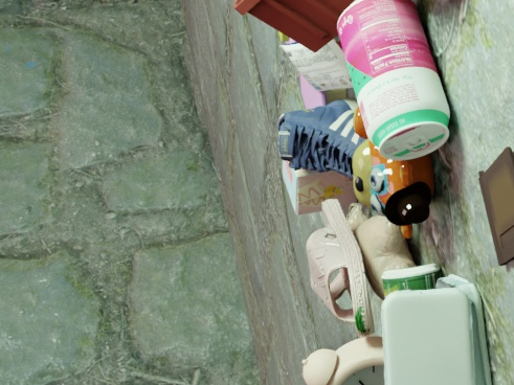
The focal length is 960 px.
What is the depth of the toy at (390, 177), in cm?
107.4
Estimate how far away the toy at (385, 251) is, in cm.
124.8
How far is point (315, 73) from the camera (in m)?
1.456
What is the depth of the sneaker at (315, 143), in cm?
128.4
